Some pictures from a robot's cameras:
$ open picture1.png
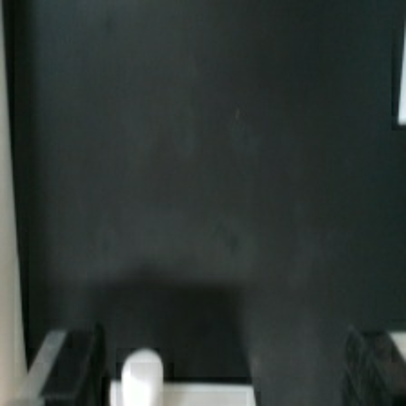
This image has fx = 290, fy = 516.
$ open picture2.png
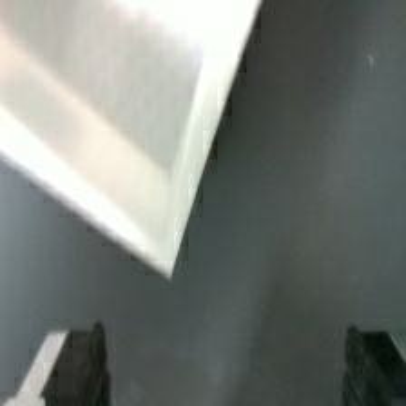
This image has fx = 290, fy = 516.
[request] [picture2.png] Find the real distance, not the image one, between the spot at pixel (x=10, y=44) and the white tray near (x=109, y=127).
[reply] Roughly 1.7 inches.
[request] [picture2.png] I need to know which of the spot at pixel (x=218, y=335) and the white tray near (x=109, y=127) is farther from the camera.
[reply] The spot at pixel (x=218, y=335) is deeper.
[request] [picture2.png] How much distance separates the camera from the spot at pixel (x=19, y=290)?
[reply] Close to 5.6 inches.
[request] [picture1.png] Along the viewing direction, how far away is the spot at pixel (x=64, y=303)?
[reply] Looks like 6.1 inches.
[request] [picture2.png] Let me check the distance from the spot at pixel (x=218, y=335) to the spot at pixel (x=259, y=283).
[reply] I'd say 1.1 inches.
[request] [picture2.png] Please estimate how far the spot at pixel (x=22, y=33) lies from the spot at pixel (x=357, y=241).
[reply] Looks like 6.5 inches.
